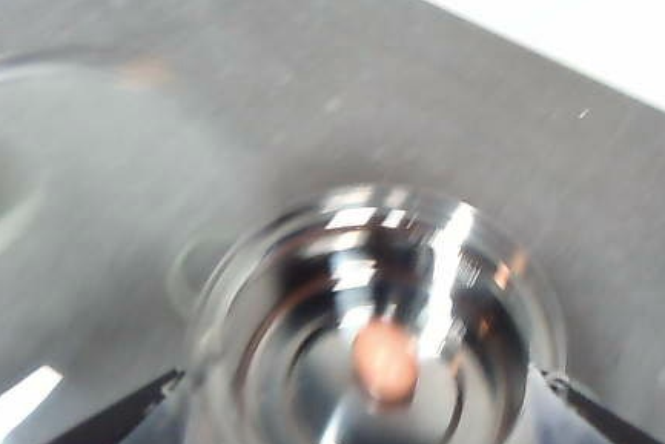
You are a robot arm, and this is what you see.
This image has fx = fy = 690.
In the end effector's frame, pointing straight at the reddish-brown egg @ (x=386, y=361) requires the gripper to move down.
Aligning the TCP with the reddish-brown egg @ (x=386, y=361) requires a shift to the right.
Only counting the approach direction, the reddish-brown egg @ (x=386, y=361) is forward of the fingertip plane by 32 centimeters.
